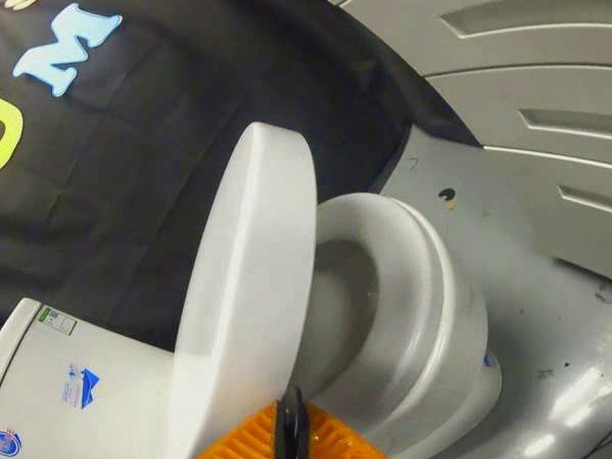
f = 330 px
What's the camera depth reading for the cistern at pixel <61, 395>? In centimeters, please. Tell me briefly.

The camera is separated from the cistern at pixel <61, 395> by 31.5 centimeters.

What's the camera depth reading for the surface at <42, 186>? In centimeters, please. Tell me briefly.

The camera is separated from the surface at <42, 186> by 85.0 centimeters.

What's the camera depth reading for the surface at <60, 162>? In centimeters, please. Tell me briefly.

The camera is separated from the surface at <60, 162> by 85.5 centimeters.

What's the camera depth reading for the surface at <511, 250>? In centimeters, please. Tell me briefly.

The camera is separated from the surface at <511, 250> by 62.2 centimeters.

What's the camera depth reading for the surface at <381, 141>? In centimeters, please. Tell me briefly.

The camera is separated from the surface at <381, 141> by 119.4 centimeters.

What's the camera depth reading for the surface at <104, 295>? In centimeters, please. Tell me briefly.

The camera is separated from the surface at <104, 295> by 101.3 centimeters.

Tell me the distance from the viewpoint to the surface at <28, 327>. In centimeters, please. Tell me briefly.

In this image, the depth of the surface at <28, 327> is roughly 37.6 centimeters.

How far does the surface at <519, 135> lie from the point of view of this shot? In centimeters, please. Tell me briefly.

Relative to the camera, the surface at <519, 135> sits at a depth of 27.4 centimeters.

